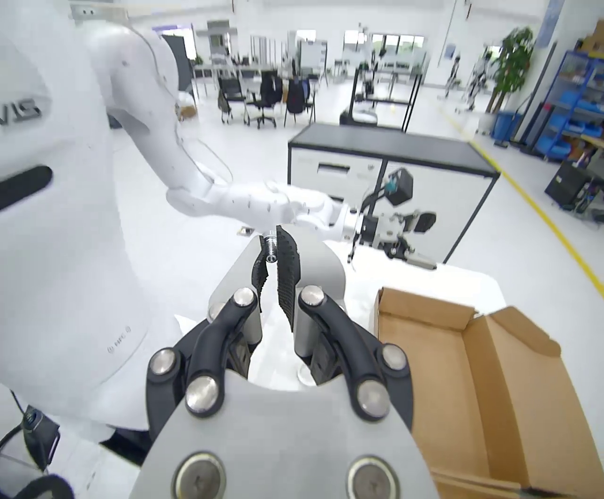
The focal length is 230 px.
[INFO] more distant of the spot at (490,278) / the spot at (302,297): spot at (490,278)
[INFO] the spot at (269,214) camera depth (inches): 18
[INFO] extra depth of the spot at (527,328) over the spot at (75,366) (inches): 8
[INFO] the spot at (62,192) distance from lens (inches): 8
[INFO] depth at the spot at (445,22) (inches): 165
